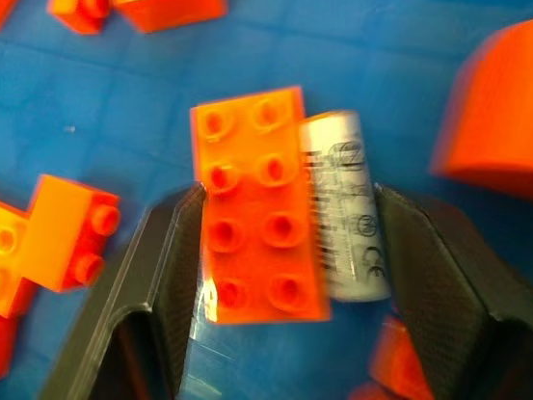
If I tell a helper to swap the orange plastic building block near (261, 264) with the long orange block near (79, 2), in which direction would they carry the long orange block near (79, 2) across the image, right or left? Right.
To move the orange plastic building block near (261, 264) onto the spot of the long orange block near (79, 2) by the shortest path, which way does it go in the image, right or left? Left.
